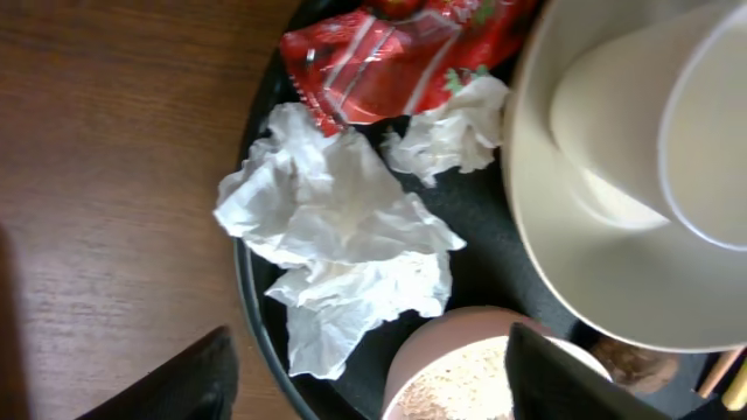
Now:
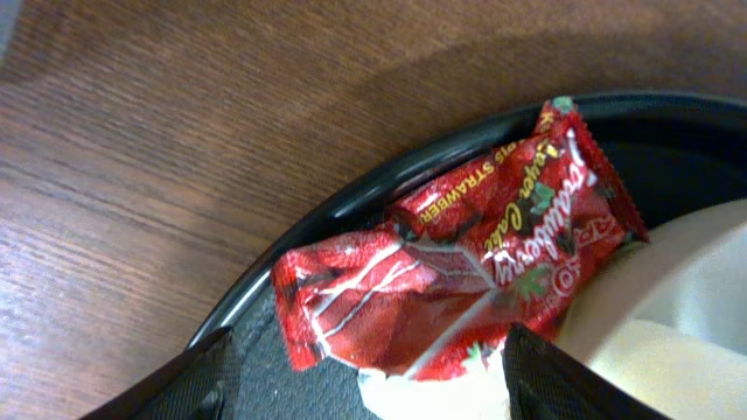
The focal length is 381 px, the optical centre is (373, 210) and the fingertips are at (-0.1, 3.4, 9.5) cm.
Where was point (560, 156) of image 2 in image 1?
out of view
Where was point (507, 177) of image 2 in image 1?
out of view
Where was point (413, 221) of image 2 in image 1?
[385, 5]
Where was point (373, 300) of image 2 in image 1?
[367, 68]
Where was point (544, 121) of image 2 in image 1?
out of view
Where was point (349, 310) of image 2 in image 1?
[351, 79]
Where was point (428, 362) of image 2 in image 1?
[420, 97]
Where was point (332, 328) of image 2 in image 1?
[342, 95]
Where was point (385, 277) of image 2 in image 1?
[372, 49]
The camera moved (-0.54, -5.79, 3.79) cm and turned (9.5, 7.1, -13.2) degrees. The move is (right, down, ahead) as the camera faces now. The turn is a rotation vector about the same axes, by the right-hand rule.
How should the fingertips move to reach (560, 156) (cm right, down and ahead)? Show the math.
In image 1: out of view, so can't triangulate
Depth by eye ≈ 11.4 cm
Right of the camera = (x - centre x) * depth / focal length = (560 - 373) * 11.4 / 381 = 5.6 cm
Down from the camera = (y - centre y) * depth / focal length = (156 - 210) * 11.4 / 381 = -1.6 cm
Offset = (right, down, depth) - fingertips = (5.6, -1.6, 11.4) - (-0.1, 3.4, 9.5) = (5.7, -5.0, 1.9) cm
Between the fingers? no
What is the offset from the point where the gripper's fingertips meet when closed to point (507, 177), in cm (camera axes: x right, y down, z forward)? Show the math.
In image 1: out of view, so can't triangulate
Depth by eye ≈ 11.7 cm
Right of the camera = (x - centre x) * depth / focal length = (507 - 373) * 11.7 / 381 = 4.1 cm
Down from the camera = (y - centre y) * depth / focal length = (177 - 210) * 11.7 / 381 = -1.0 cm
Offset = (right, down, depth) - fingertips = (4.1, -1.0, 11.7) - (-0.1, 3.4, 9.5) = (4.2, -4.4, 2.2) cm
Between the fingers? no
